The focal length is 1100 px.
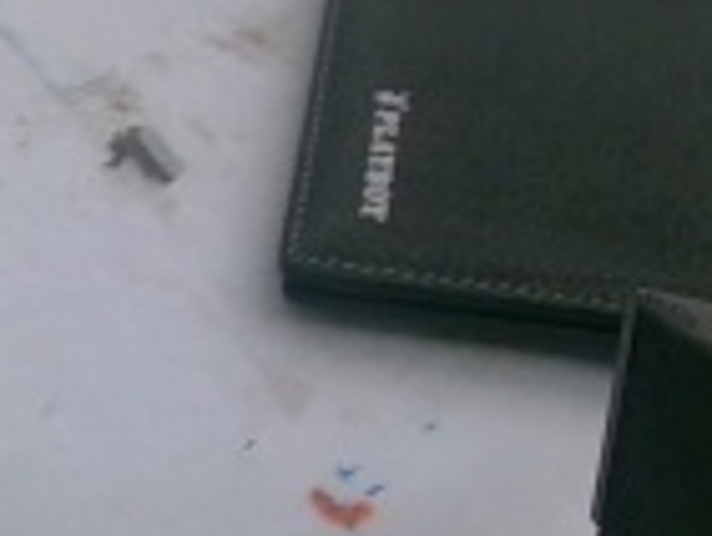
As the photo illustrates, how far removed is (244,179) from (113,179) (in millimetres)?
24

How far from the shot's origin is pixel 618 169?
0.660ft

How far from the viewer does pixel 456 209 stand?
0.19 metres

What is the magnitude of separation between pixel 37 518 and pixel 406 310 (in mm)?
72

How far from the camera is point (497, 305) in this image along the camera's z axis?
0.595ft

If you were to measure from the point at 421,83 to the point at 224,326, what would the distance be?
2.38 inches

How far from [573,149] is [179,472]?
0.09 meters

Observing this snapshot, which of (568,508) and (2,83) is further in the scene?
(2,83)

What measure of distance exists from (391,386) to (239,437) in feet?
0.09

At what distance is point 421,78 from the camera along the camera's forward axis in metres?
0.21

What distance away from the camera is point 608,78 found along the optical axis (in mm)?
217

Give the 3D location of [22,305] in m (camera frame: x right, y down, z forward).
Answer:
(-0.056, 0.006, 0.178)

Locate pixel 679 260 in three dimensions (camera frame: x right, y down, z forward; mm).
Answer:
(50, -1, 189)

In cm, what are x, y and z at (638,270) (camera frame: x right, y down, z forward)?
(4.3, 0.1, 18.6)

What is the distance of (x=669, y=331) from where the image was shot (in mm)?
102

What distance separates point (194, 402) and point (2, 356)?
0.106 ft

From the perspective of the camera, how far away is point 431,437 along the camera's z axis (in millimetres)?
175

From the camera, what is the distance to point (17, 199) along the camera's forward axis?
0.19m

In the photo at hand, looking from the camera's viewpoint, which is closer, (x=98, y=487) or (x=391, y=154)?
(x=98, y=487)

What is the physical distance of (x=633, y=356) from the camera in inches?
4.25

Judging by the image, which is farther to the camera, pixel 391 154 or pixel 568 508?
pixel 391 154
